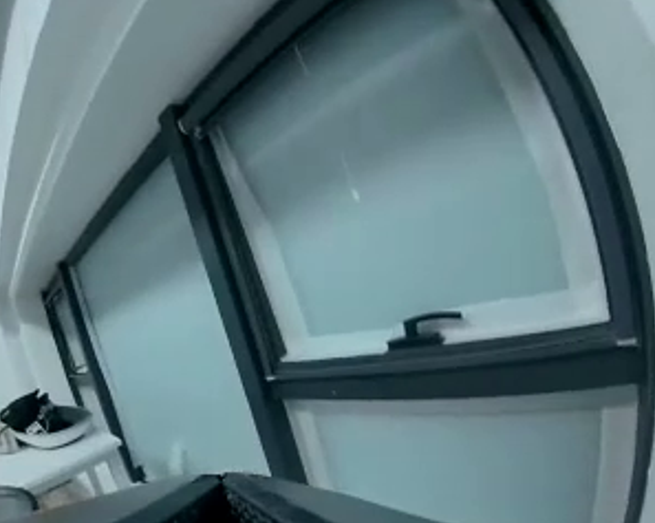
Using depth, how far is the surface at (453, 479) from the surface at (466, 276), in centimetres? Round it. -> About 49cm.
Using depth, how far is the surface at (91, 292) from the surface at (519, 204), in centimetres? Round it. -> About 212cm.
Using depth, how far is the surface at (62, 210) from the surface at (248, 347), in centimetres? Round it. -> About 108cm.
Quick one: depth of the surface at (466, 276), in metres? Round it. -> About 0.68m.
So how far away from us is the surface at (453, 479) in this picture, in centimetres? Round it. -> About 73cm.
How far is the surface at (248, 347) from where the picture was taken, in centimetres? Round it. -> About 89cm.
